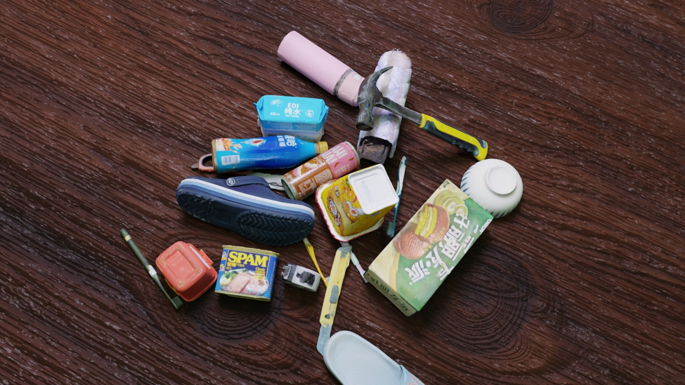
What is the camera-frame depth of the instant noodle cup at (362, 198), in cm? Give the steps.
Opposite edges: (323, 217), (393, 188)
Actual size across the view: about 13.6 cm
Apparent size = sqrt((393 - 323)^2 + (217 - 188)^2) = 76 px
Focal length: about 490 px
Distance = focal length * actual size / apparent size = 490 * 13.6 / 76 = 87.7 cm
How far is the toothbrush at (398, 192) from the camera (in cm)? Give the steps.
Opposite edges: (403, 156), (389, 237)
Actual size across the view: about 15.5 cm
Apparent size = sqrt((403 - 389)^2 + (237 - 156)^2) = 82 px
Distance = focal length * actual size / apparent size = 490 * 15.5 / 82 = 92.6 cm
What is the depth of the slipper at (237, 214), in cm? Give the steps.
Opposite edges: (182, 180), (312, 230)
Actual size across the view: about 25.3 cm
Apparent size = sqrt((312 - 182)^2 + (230 - 180)^2) = 139 px
Distance = focal length * actual size / apparent size = 490 * 25.3 / 139 = 89.2 cm
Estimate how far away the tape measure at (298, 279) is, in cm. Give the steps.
Opposite edges: (282, 271), (319, 283)
Actual size across the view: about 6.9 cm
Apparent size = sqrt((319 - 282)^2 + (283 - 271)^2) = 39 px
Distance = focal length * actual size / apparent size = 490 * 6.9 / 39 = 86.7 cm
